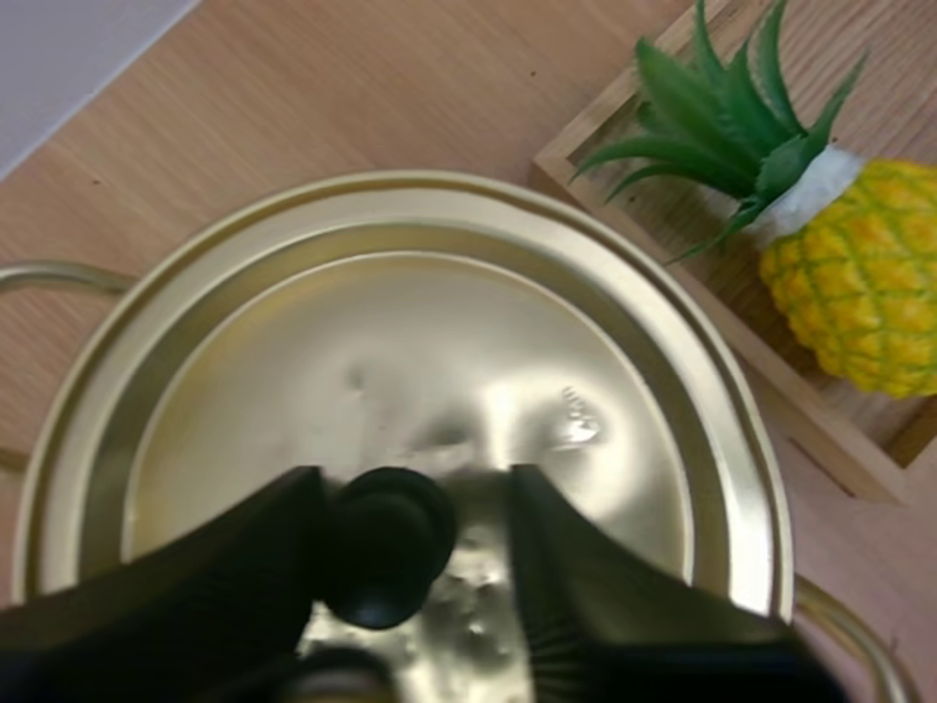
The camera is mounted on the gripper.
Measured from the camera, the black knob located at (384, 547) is 101 mm away.
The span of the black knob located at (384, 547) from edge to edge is 24 mm.
